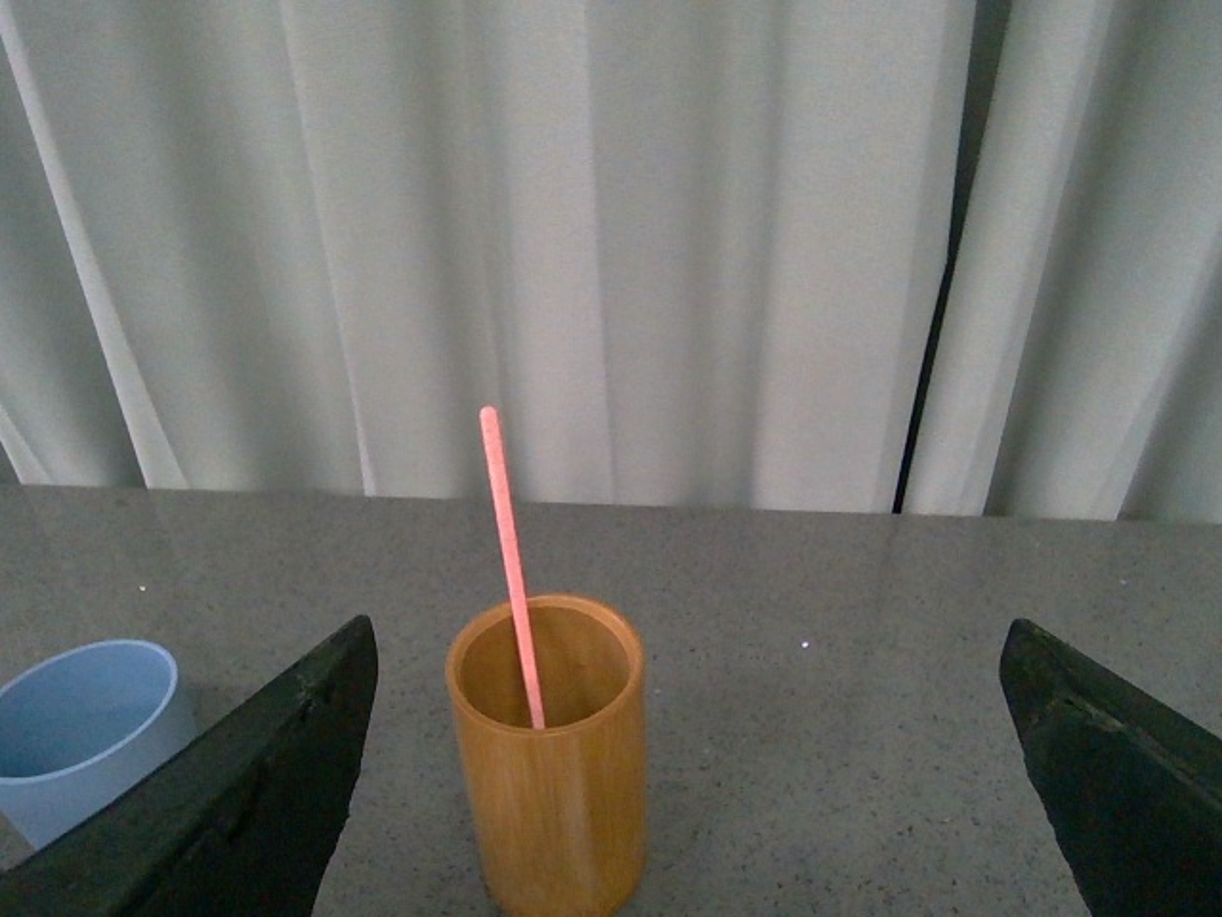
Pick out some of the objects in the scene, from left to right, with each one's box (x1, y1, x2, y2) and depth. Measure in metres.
- white curtain: [0, 0, 1222, 518], 0.551 m
- blue cup: [0, 640, 199, 848], 0.365 m
- orange cup: [447, 594, 645, 917], 0.298 m
- pink straw: [479, 405, 544, 730], 0.333 m

